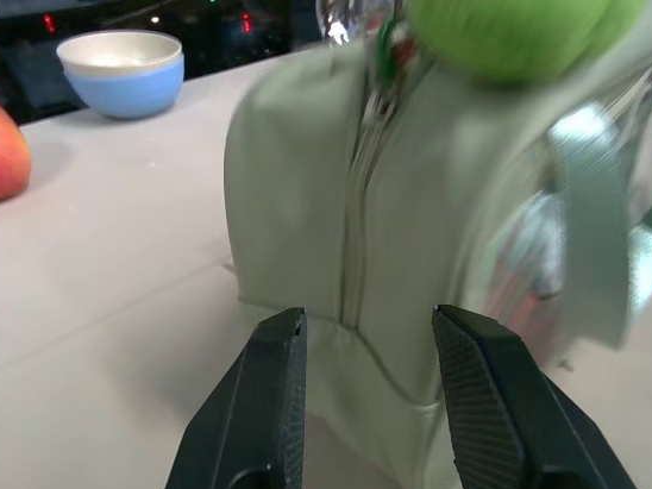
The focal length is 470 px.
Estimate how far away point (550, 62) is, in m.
0.100
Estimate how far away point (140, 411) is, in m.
0.236
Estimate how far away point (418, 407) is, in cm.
14.7
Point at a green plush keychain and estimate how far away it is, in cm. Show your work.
Location: (501, 41)
Endpoints: (418, 41), (616, 41)
Span in pixels = 616 − 418 = 198 px
Actual span ≈ 4.5 cm
Distance from the camera = focal length × actual span / span in pixels = 470 × 4.5 / 198 = 10.7 cm
